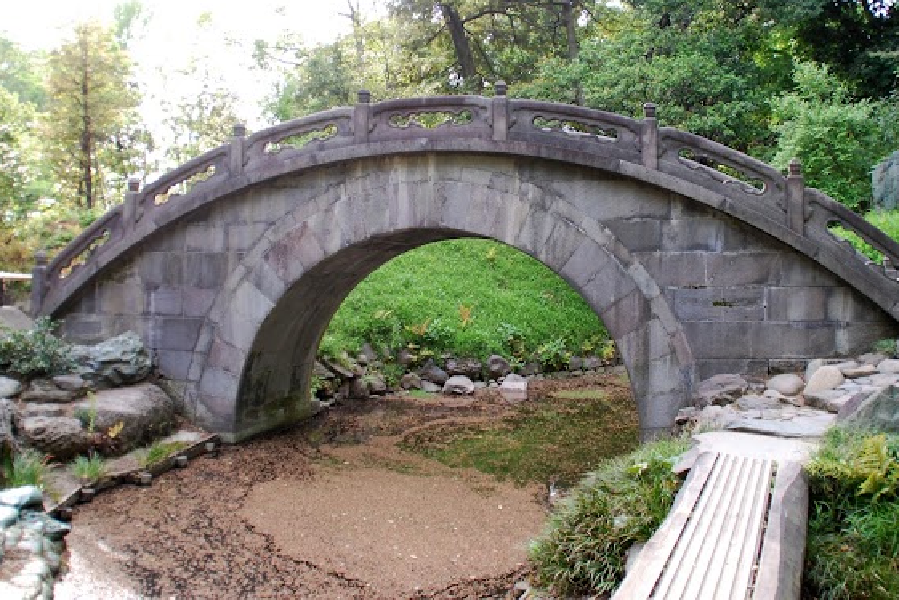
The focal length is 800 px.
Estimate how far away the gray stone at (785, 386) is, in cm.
766.0
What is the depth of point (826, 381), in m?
7.26
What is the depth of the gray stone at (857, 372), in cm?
736.9
